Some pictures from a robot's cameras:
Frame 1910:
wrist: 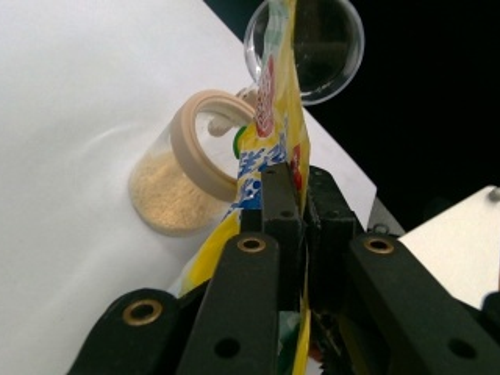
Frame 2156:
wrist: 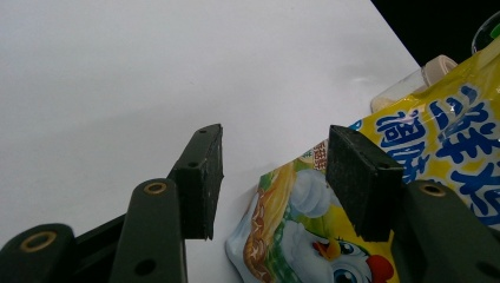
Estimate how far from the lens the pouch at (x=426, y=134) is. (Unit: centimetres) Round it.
12
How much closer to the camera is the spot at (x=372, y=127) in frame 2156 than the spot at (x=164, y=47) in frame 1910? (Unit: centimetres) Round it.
22
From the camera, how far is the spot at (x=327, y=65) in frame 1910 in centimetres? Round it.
24
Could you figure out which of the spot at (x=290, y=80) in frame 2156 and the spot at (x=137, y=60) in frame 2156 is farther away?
spot at (x=290, y=80) in frame 2156
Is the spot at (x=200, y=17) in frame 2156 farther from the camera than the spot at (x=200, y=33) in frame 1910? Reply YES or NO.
NO
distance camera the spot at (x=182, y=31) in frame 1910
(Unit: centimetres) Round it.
39
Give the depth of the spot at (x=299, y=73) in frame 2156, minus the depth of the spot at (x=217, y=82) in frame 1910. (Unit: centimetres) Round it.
-8
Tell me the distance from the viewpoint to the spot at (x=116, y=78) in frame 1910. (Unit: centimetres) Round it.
31
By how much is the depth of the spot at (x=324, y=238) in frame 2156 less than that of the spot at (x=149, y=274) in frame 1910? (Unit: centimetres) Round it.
13
